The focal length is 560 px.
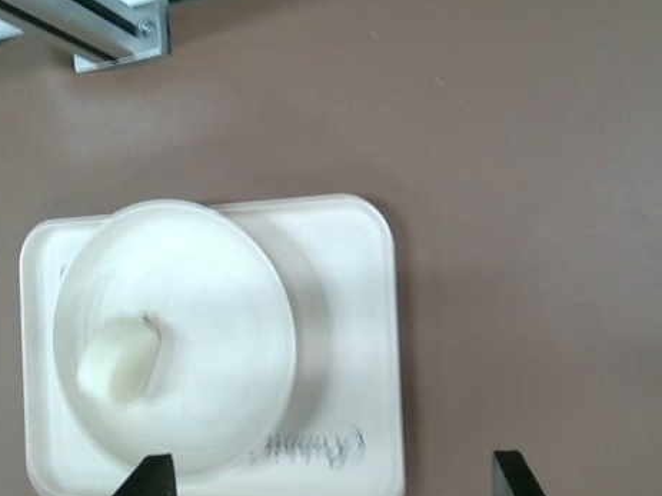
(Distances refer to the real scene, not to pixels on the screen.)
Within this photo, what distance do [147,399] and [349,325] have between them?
0.169 metres

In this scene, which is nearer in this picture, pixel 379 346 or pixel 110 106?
pixel 379 346

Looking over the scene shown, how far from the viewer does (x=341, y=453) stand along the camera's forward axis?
1.216 ft

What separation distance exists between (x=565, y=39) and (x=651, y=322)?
180mm

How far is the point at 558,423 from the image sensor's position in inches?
12.91

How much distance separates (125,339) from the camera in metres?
0.392

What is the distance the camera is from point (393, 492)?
0.356 meters

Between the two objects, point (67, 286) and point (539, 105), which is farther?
point (67, 286)

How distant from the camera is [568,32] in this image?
33.3 cm

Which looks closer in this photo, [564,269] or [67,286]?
[564,269]

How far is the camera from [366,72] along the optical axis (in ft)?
1.232

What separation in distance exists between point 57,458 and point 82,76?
0.304 metres

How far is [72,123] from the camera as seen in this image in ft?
1.495

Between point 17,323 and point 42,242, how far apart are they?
0.073 m

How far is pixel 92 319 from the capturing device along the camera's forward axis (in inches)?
16.97

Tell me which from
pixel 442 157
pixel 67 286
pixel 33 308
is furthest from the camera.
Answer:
pixel 33 308

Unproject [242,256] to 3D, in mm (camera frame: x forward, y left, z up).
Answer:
(398, 62, -6)

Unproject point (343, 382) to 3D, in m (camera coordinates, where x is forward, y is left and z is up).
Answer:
(0.371, -0.009, -0.091)

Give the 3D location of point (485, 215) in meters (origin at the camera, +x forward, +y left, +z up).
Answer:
(0.347, -0.099, 0.021)

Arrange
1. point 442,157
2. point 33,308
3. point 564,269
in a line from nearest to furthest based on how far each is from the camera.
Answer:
point 564,269 < point 442,157 < point 33,308

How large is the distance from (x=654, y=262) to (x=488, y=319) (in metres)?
0.103

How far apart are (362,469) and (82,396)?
219 millimetres

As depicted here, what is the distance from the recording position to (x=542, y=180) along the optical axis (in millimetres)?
336
